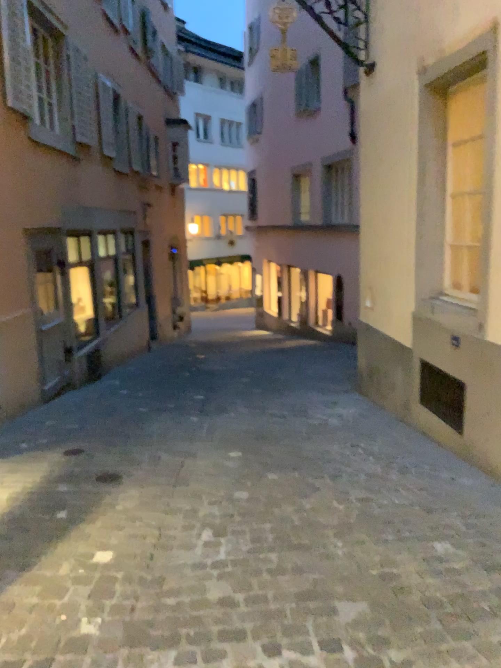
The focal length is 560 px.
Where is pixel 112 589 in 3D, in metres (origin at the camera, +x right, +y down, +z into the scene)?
(-0.60, 1.14, 2.42)

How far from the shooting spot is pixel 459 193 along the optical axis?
14.4ft

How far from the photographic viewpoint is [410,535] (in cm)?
283

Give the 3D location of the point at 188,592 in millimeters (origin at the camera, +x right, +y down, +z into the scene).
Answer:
(-265, 1143, 2395)

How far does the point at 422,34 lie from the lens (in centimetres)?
442

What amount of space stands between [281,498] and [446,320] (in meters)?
1.82

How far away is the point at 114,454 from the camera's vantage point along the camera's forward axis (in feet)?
14.6

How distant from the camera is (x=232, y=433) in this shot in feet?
16.4

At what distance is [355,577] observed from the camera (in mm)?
2459

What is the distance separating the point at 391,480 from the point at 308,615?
5.20ft

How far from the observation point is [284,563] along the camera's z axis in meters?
2.61

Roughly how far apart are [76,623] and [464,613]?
1.51 meters

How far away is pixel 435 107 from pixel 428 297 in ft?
5.08

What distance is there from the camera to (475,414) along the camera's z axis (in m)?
3.73

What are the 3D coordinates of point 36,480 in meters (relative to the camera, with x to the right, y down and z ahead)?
(-1.47, 1.06, 3.84)

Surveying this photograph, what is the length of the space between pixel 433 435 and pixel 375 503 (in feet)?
4.62

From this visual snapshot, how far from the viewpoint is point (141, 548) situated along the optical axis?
280 cm

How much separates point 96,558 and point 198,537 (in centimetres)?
52
